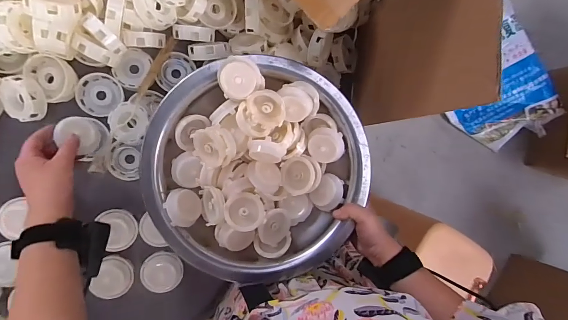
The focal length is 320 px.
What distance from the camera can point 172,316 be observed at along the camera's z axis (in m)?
0.554

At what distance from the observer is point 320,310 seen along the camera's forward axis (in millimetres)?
288

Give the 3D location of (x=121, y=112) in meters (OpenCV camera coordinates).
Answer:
(-0.229, -0.066, 0.454)

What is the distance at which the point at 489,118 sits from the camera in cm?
105.8

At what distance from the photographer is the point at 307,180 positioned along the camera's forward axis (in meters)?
0.446

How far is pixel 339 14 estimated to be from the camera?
301mm

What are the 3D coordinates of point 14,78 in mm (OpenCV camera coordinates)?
(-350, -106, 420)

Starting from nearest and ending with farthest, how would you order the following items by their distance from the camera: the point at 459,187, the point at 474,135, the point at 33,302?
the point at 33,302
the point at 474,135
the point at 459,187

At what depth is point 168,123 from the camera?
1.391 feet

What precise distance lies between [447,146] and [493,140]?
0.494 feet

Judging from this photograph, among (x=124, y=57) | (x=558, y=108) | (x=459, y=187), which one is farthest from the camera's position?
(x=459, y=187)

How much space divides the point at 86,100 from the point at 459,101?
1.592 feet

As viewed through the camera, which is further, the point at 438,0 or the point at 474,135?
the point at 474,135

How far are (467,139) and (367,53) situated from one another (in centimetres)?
80.2

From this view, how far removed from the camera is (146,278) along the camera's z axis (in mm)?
482

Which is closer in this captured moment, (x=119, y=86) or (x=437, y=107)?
(x=437, y=107)

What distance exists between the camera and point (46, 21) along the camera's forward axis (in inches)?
15.43

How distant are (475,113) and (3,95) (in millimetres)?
1209

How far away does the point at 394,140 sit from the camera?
4.379 feet

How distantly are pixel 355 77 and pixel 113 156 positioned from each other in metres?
0.412

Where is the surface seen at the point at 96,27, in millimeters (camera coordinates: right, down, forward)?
(-239, -169, 412)

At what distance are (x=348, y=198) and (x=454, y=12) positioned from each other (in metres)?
0.252
